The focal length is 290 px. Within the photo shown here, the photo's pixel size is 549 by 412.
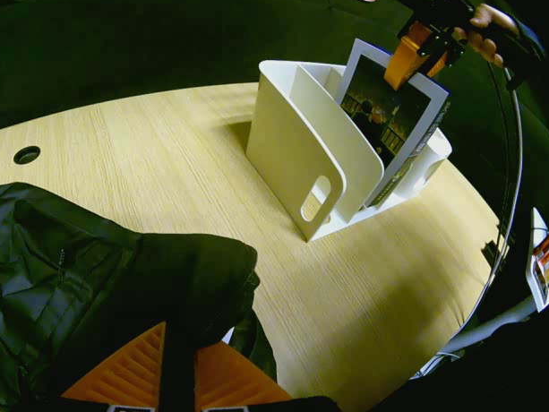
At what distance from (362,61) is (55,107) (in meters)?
0.593

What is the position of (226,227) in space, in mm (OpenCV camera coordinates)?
(-70, 36, 412)

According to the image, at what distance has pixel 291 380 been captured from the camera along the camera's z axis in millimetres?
301

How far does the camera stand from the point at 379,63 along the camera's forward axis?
1.114 ft

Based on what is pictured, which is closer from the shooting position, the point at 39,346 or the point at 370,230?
the point at 39,346

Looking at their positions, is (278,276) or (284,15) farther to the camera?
(284,15)

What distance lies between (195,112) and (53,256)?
0.462 meters

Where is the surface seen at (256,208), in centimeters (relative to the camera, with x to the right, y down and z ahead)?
(-2.8, 0.4, 45.5)

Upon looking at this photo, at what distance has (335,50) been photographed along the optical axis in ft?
2.449

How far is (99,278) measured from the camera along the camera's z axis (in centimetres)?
25.2

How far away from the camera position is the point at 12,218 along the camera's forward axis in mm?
230

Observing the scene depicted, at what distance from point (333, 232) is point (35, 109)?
2.118ft

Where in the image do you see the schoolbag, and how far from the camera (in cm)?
(2, 282), 19.0 cm

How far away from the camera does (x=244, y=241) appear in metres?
0.406

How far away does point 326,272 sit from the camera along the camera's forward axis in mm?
417

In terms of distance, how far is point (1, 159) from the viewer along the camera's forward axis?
35.5 cm

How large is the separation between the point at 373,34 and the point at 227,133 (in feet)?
2.223

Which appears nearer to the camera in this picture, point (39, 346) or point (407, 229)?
point (39, 346)
